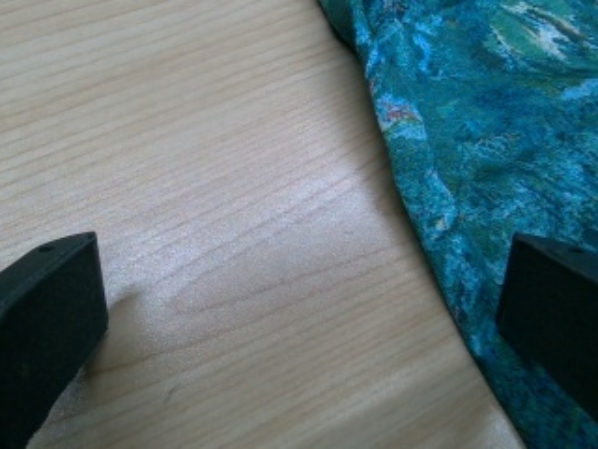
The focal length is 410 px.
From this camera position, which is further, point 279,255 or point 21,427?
point 279,255

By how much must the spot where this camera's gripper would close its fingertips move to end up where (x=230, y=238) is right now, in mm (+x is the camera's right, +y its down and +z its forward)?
(-16, -4, -9)

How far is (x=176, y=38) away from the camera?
5.38 inches

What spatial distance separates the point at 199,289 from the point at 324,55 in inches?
3.53

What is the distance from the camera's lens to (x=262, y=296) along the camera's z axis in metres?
0.10

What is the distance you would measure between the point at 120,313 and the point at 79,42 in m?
0.10

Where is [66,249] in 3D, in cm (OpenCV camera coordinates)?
(-4.4, 0.5, 7.2)

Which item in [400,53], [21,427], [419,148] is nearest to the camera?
[21,427]

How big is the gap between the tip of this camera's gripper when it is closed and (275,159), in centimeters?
2.7

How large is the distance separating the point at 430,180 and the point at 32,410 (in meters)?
0.10

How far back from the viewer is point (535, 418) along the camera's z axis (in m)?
0.09

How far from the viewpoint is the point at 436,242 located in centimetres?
10.6

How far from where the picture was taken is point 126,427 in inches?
3.25

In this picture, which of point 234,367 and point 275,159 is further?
point 275,159

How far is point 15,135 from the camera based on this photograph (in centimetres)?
11.3

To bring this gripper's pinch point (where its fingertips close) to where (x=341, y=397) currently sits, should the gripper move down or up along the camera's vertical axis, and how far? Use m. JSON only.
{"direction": "down", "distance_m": 0.030}

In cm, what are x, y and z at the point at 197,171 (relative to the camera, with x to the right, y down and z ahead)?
(-2.9, -1.5, 11.3)

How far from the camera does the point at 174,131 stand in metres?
0.12

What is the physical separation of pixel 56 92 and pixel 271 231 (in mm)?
83

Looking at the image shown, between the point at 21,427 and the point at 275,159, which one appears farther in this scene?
the point at 275,159

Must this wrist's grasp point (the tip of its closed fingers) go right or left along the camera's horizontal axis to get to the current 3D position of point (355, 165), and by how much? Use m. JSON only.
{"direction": "right", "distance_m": 0.017}

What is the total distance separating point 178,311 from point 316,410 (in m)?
0.04

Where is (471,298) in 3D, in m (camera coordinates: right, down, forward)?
(0.041, 0.018, 0.101)

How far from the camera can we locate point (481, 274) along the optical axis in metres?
0.10

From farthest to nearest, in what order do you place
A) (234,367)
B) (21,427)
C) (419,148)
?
1. (419,148)
2. (234,367)
3. (21,427)

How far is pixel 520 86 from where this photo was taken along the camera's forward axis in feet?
0.43

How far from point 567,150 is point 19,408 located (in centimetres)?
14.1
